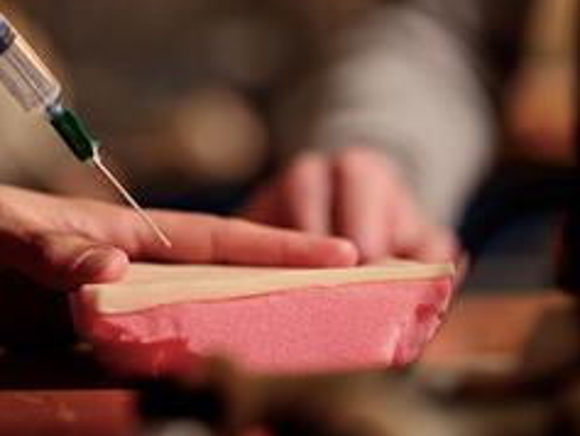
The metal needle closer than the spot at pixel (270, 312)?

No.

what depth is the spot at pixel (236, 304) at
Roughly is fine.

29 cm.

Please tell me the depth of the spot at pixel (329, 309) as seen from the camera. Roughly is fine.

29 cm.

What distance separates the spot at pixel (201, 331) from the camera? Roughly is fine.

28 cm.

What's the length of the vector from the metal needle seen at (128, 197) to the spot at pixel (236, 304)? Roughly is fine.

7 cm.

